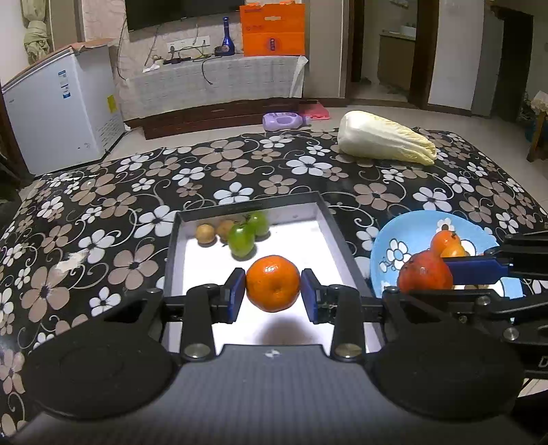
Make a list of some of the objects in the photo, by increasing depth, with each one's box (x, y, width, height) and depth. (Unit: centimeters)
green grape: [227, 224, 28, 33]; 26.9 cm
blue floral plate: [371, 211, 152, 87]; 27.9 cm
green grape: [247, 211, 23, 26]; 28.9 cm
white box tray: [162, 192, 218, 163]; 31.0 cm
orange gift box: [240, 1, 66, 55]; 131.2 cm
blue glass bottle: [222, 16, 13, 40]; 155.3 cm
purple plastic jug: [263, 112, 48, 19]; 159.7 cm

